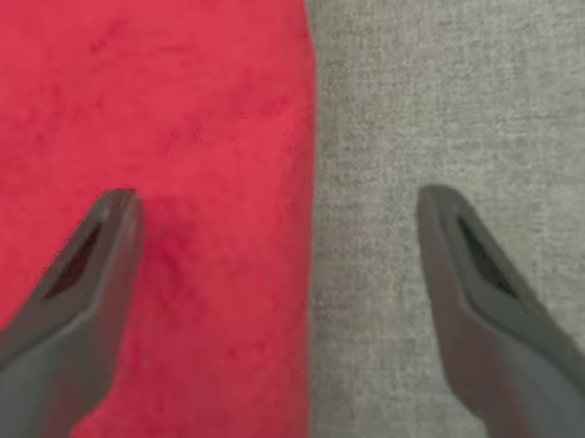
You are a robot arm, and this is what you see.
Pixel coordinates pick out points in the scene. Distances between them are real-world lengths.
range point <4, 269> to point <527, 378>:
3.2 inches
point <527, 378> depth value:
3.0 inches
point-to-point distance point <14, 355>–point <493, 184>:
3.4 inches
